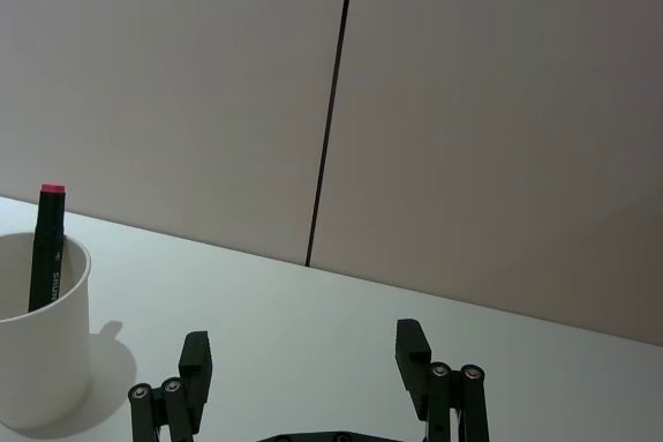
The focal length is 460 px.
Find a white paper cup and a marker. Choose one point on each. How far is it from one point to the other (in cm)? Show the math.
White paper cup: at (27, 360), depth ≈ 26.7 cm
Marker: at (50, 219), depth ≈ 30.3 cm
Gap in the image plane ≈ 8.3 cm
Depth gap = 30.3 − 26.7 = 3.6 cm
Straight-line distance = √(gap in the image plane² + depth gap²) = √(8.3² + 3.6²) = 9.0 cm
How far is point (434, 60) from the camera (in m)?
0.370
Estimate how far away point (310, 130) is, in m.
0.428
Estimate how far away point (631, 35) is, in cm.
32.5
